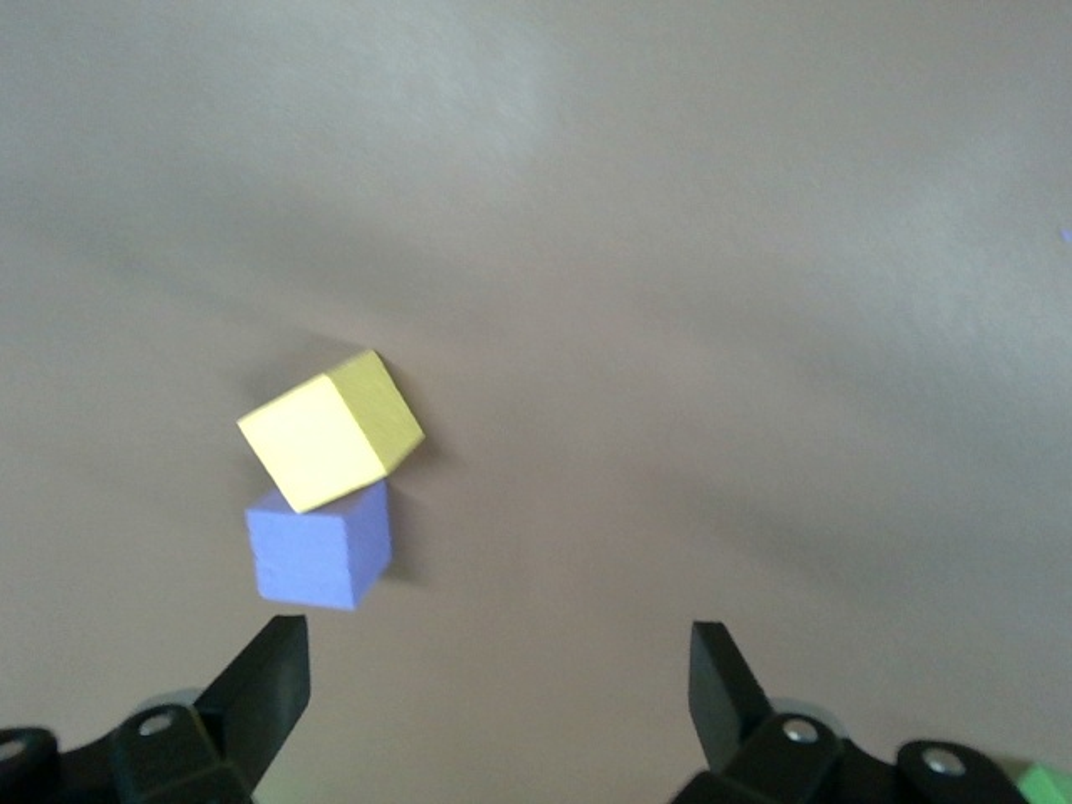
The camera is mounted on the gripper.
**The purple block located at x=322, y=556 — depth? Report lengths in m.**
Around 0.362 meters

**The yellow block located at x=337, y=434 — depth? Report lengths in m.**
Around 0.337 meters

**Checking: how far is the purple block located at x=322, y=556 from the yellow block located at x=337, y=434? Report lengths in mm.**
Around 75 millimeters

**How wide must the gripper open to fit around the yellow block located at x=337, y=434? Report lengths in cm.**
Around 8.3 centimeters

